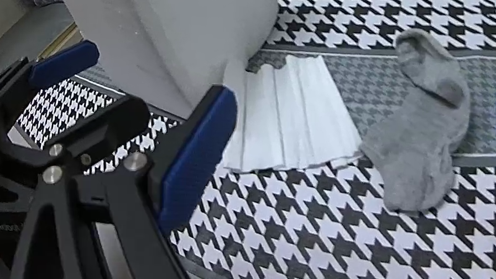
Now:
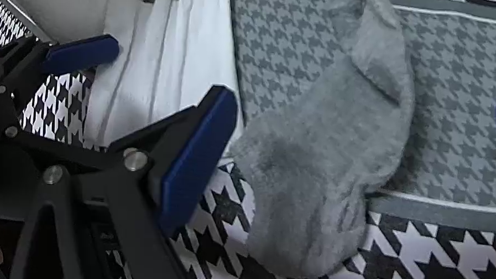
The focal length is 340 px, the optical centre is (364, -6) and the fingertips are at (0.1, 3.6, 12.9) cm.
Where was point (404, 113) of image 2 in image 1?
[463, 110]
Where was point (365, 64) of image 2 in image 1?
[435, 85]
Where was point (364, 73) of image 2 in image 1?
[434, 92]
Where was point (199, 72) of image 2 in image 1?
[318, 110]
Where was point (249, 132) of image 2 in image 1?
[370, 135]
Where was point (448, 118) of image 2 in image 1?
[485, 111]
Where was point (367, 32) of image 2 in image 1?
[431, 68]
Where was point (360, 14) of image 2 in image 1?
[422, 62]
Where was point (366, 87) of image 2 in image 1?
[434, 101]
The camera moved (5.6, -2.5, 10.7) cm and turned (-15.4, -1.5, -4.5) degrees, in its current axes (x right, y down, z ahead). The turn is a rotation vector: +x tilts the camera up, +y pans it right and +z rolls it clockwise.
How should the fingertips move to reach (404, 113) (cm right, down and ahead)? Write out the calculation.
Match in image 1: (463, 110)
Lens distortion: too large to triangulate
Depth by eye: about 11.6 cm
Right of the camera: about 1.4 cm
Down from the camera: about 4.3 cm
From the fingertips = (right, down, depth) - fingertips = (1.4, 4.3, 11.6) - (0.1, 3.6, 12.9) = (1.3, 0.7, -1.3) cm
Is that point where the fingertips would close? yes
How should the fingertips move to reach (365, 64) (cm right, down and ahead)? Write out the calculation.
Match in image 1: (435, 85)
Lens distortion: small
Corrected for the turn = (435, 85) rotated by (15.4, 1.5, 4.5) degrees = (438, -3)
Shift in x = 438 - 365 = 73 px
Pixels from centre = 438 - 364 = 74 px
Depth = (focal length * move right - pixels from centre * move ahead) / shift = (340 * 5.6 - 74 * 10.7) / 73 = (1904 - 791.8) / 73 = 1112.2 / 73 = 15.2 cm
Right of the camera = (x - centre x) * depth / focal length = (365 - 364) * 15.2 / 340 = 0.0 cm
Down from the camera = (y - centre y) * depth / focal length = (64 - (-6)) * 15.2 / 340 = 3.1 cm
From the fingertips = (right, down, depth) - fingertips = (0.0, 3.1, 15.2) - (0.1, 3.6, 12.9) = (-0.1, -0.5, 2.3) cm
Is that point where the fingertips would close? no
